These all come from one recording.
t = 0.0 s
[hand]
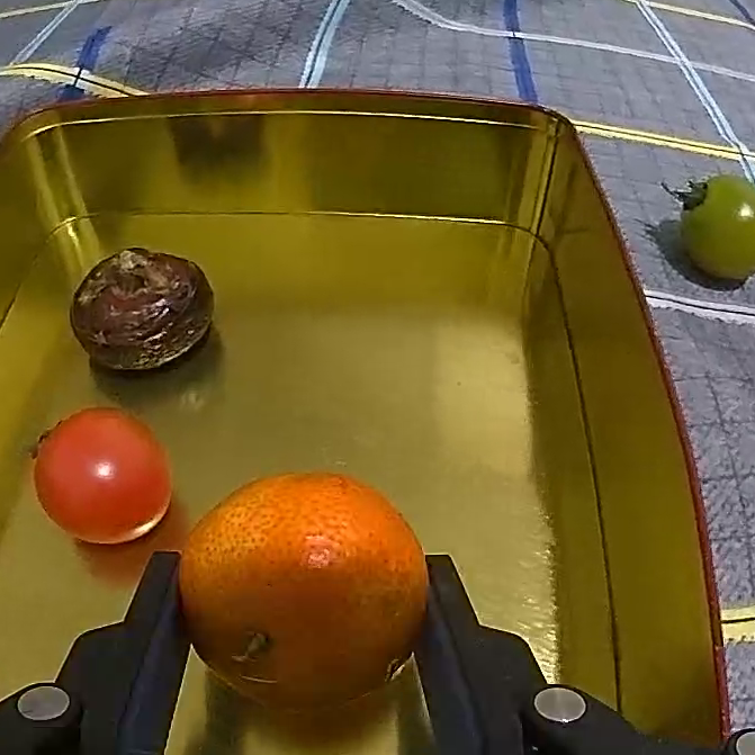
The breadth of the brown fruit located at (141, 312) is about 3.9 centimetres.
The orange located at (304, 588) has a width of 3.8 centimetres.
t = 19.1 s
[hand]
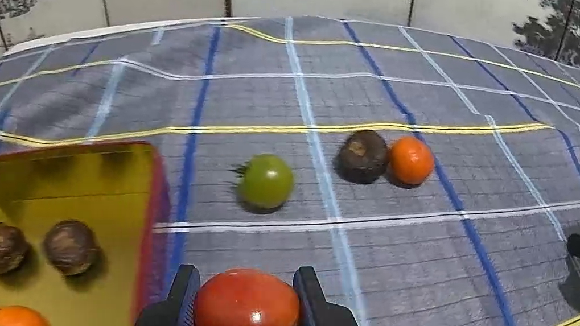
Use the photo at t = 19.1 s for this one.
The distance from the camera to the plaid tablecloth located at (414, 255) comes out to 20.5 centimetres.
